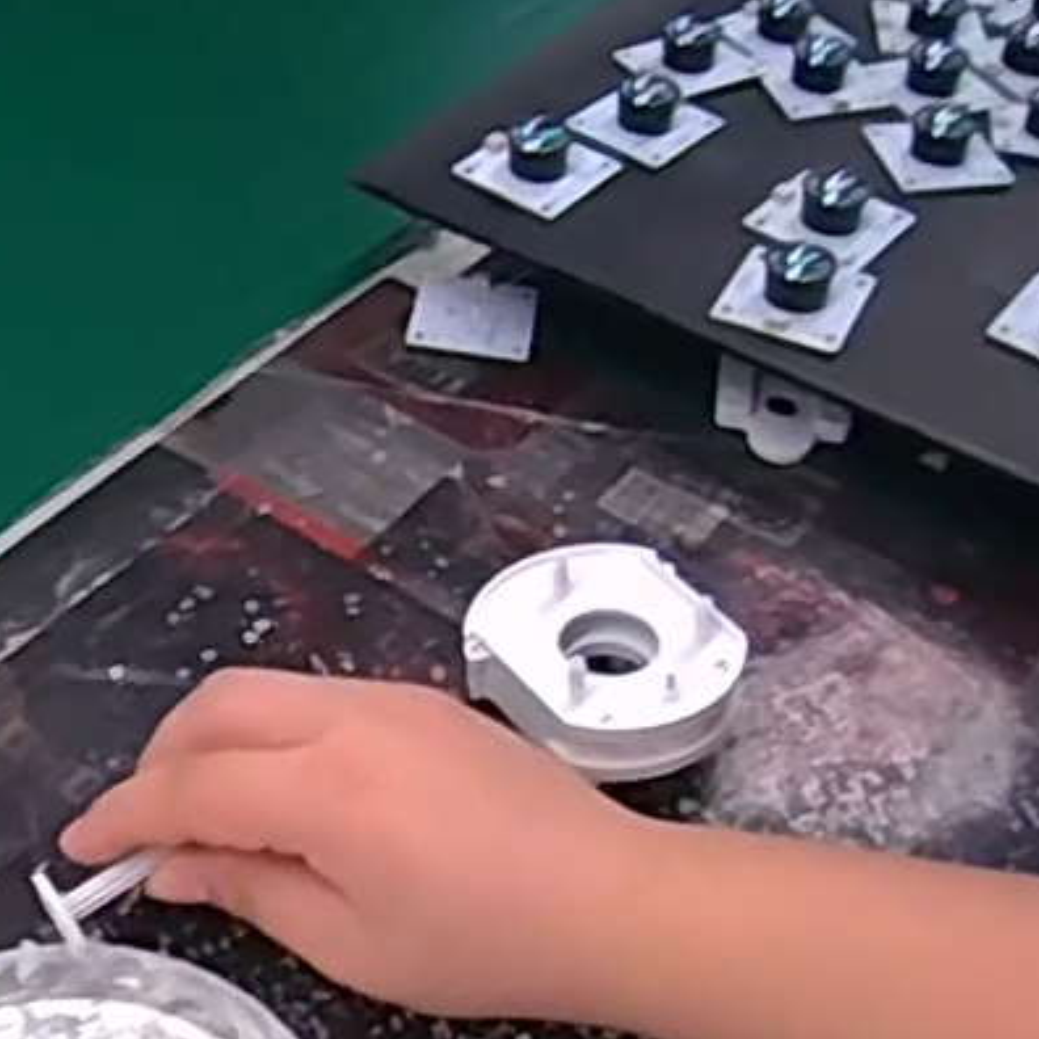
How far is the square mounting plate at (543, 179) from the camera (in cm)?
53.7
